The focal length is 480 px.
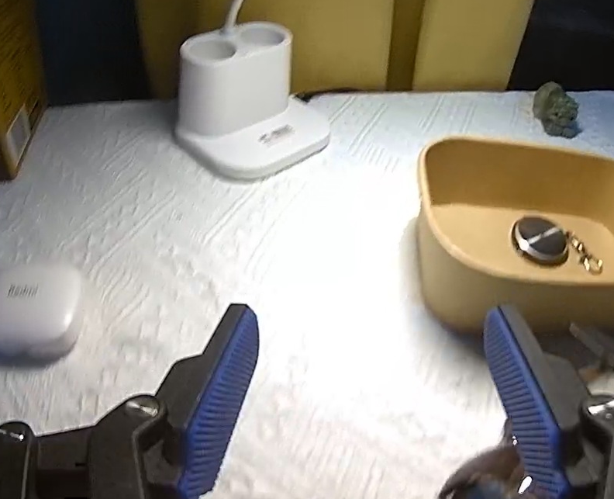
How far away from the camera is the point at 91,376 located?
0.684ft

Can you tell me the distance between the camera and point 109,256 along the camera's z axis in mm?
263

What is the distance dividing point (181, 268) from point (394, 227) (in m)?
0.13

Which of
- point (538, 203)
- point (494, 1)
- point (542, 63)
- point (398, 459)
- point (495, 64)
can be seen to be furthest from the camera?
point (542, 63)

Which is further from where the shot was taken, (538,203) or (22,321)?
(538,203)

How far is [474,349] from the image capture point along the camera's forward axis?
0.23 metres

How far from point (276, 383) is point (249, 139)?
18.9 centimetres

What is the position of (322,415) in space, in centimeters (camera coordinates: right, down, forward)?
(0.5, 7.5, 20.7)

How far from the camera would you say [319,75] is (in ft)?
1.35

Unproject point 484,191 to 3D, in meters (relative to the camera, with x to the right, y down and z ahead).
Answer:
(0.117, -0.037, 0.298)

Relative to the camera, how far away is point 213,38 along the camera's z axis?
318mm

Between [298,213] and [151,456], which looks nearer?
[151,456]

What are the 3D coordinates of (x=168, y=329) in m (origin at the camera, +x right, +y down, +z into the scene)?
(-0.070, 0.041, 0.233)

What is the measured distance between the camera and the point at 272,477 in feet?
0.60

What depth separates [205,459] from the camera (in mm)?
83

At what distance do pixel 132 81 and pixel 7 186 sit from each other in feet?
0.58

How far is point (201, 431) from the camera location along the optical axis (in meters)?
0.08

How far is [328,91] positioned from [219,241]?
8.33 inches

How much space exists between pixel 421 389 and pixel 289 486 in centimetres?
7.9

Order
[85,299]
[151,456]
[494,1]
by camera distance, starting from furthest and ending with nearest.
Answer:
[494,1], [85,299], [151,456]

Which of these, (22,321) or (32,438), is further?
(22,321)

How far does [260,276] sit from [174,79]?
9.93 inches

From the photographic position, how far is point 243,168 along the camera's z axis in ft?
1.04
